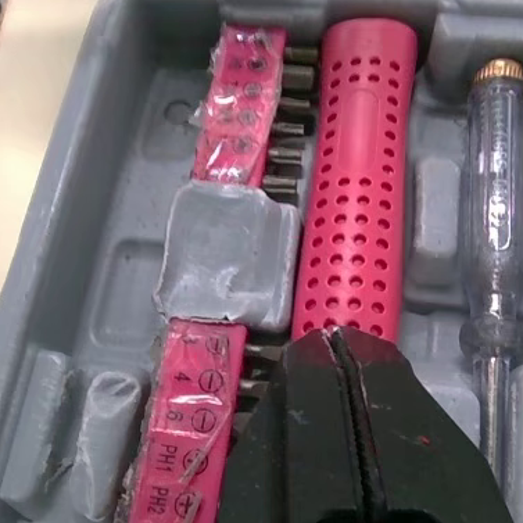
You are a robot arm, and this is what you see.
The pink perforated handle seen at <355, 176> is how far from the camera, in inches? 4.3
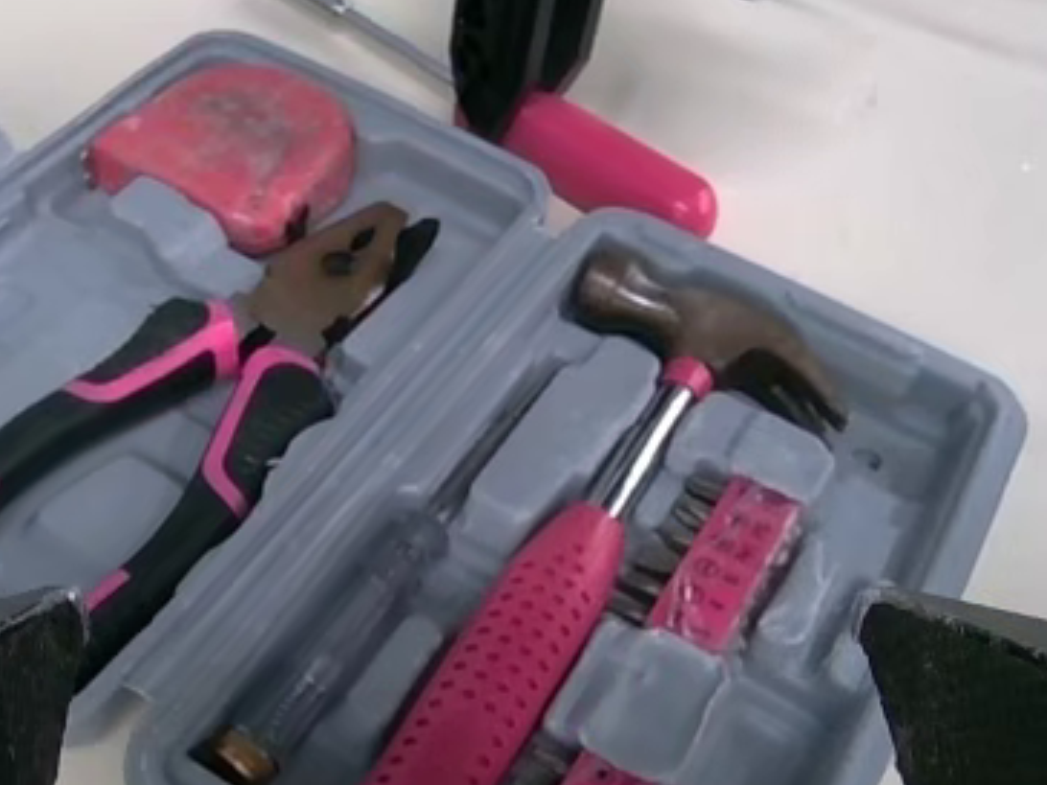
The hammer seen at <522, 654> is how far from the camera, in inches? 8.7
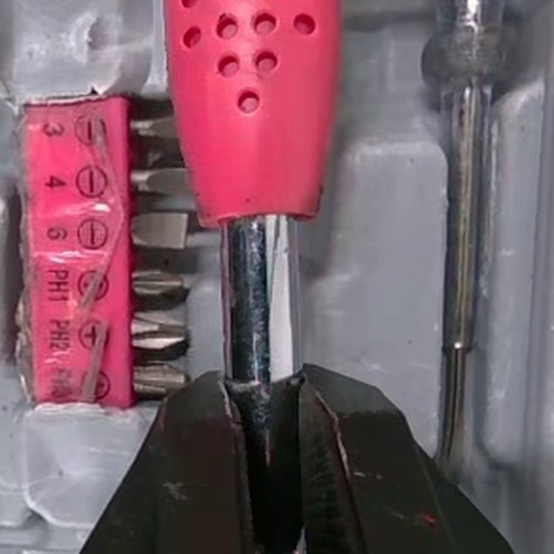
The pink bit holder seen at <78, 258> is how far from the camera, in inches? 4.2
